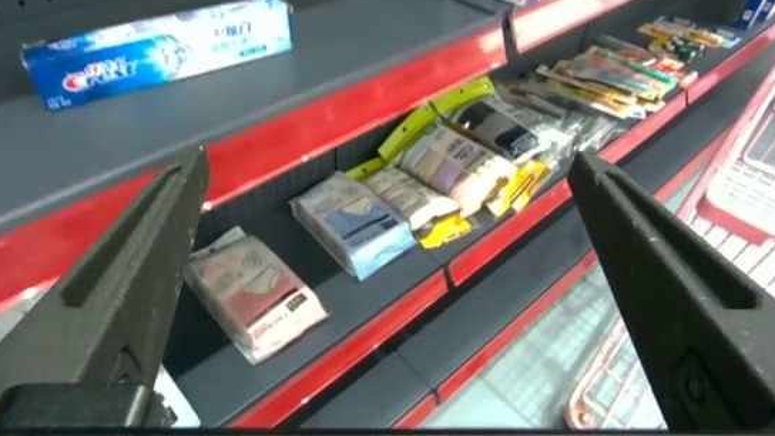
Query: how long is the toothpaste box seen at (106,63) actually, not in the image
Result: around 0.205m
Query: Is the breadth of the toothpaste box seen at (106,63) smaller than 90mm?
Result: yes
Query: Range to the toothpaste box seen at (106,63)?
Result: around 0.364m
